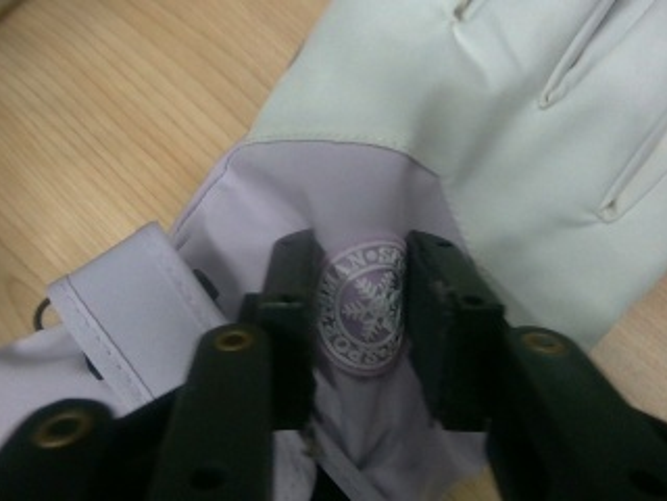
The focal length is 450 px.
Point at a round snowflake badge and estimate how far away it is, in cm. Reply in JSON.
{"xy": [365, 307], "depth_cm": 9.5}
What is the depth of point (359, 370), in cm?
9.5
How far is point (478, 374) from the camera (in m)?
0.07
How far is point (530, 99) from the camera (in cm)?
11.0
